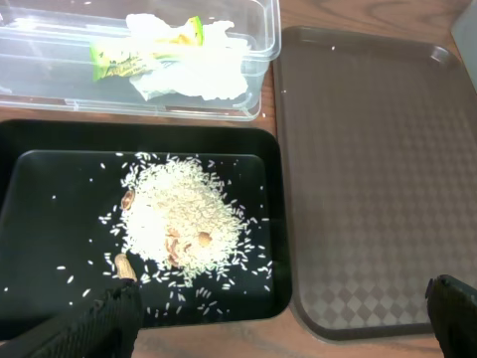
gripper lateral delta to the black tray at pixel (x=34, y=202)	23 cm left
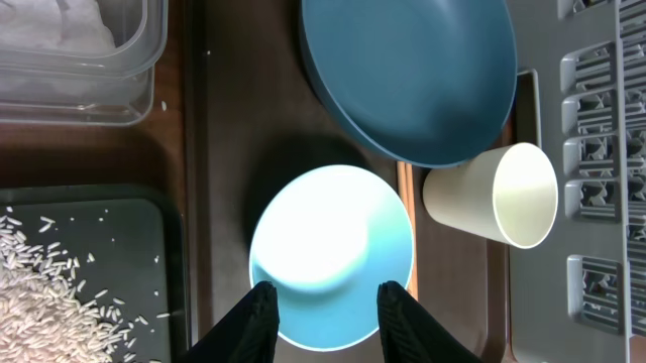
gripper lateral delta to the light blue bowl at pixel (x=337, y=207)	1 cm right
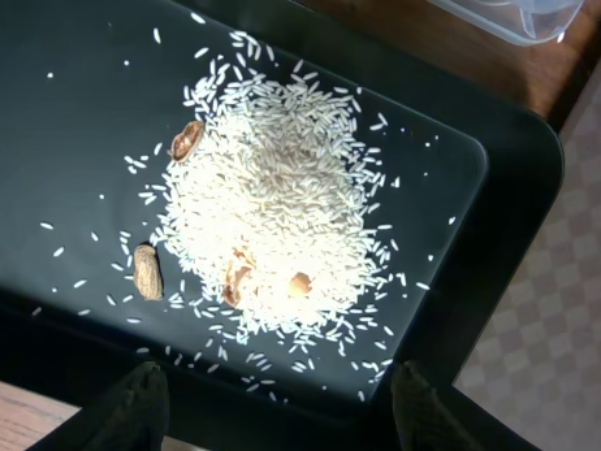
gripper lateral delta to the black tray at pixel (x=61, y=364)	10 cm left
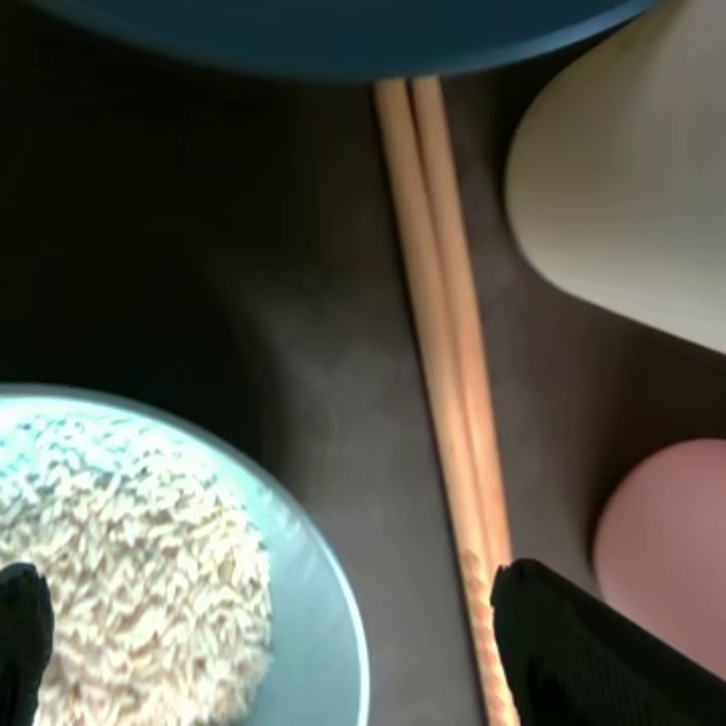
gripper lateral delta to the rice at pixel (x=81, y=497)	4 cm left
